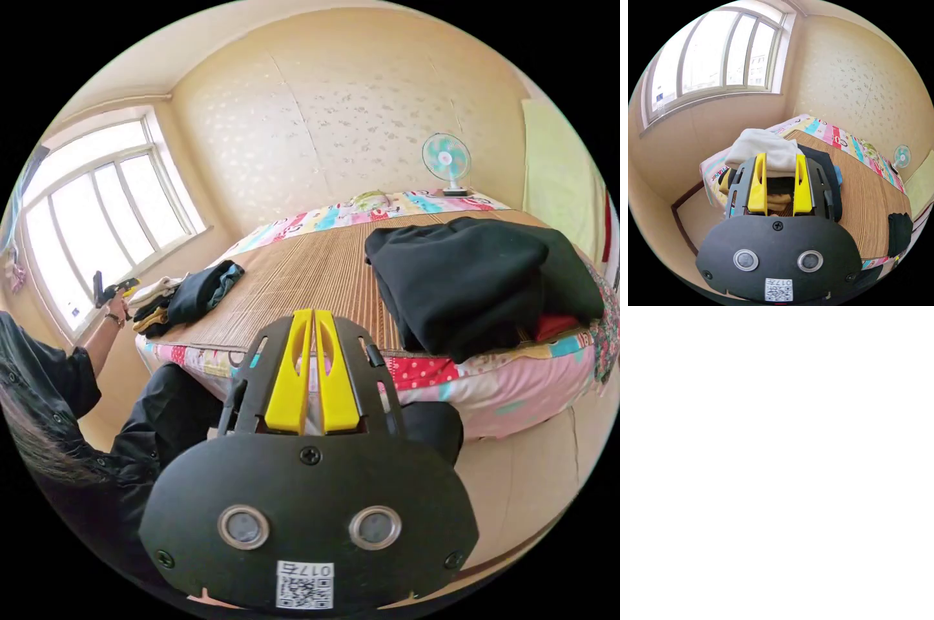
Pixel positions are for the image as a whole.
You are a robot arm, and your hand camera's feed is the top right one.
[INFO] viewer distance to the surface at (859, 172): 59.2 cm.
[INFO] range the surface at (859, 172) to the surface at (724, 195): 95.1 cm.
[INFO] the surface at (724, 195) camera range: 32.6 cm.
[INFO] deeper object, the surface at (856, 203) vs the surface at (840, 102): The surface at (840, 102).
